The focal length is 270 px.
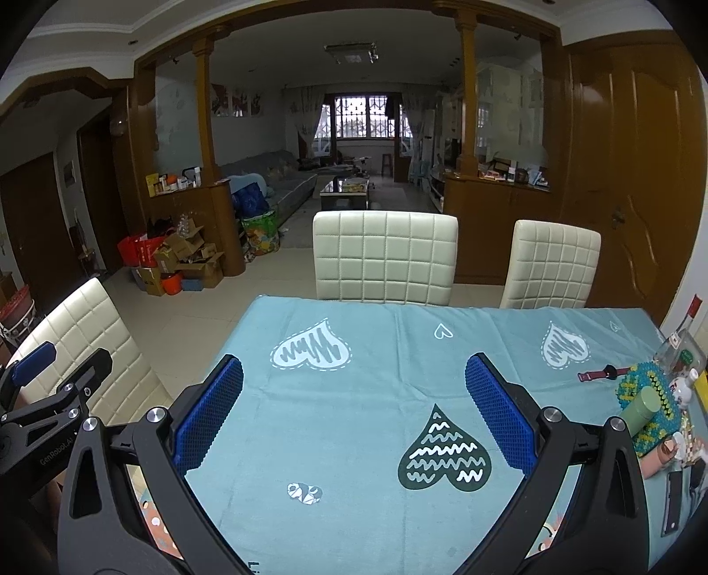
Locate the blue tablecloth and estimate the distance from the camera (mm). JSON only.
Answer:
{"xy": [354, 420], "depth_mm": 414}

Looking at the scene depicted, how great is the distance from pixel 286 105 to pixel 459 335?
6059 millimetres

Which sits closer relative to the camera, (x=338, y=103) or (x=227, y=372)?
(x=227, y=372)

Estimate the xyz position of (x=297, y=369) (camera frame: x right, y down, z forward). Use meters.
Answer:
(-0.112, 0.169, 0.513)

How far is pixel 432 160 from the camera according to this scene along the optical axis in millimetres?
4749

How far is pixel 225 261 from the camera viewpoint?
2.29m

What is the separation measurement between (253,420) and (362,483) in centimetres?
21.3

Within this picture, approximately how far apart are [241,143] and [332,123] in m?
2.21

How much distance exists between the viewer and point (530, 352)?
1.678 feet

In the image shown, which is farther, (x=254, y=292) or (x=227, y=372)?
(x=254, y=292)

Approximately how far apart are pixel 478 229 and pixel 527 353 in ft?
5.25

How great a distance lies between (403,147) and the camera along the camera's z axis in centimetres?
513.9

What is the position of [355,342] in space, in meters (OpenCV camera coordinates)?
(0.005, 0.125, 0.579)

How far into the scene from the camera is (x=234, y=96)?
3108 mm

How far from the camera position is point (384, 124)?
16.330ft

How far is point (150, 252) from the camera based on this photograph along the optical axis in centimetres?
192.4

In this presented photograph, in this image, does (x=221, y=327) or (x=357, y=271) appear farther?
(x=221, y=327)

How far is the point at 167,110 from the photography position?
1.71 meters
